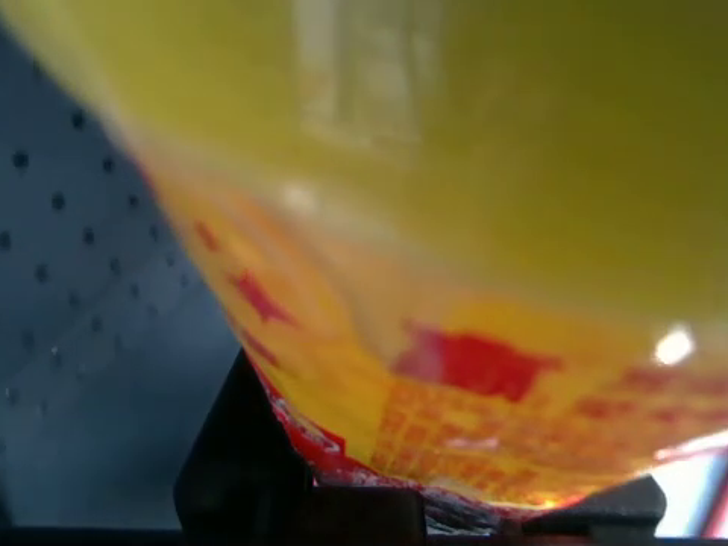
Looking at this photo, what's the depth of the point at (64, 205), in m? Its depth is about 0.195 meters.
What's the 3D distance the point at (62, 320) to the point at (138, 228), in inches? Around 2.2 inches, point to point.
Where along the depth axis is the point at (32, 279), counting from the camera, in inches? Approximately 8.0 inches.
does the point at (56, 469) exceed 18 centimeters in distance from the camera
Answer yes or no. Yes.
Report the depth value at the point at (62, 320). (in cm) It's 22.8 centimeters away.
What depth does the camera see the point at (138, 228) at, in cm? It's roughly 23.3 centimeters from the lens.
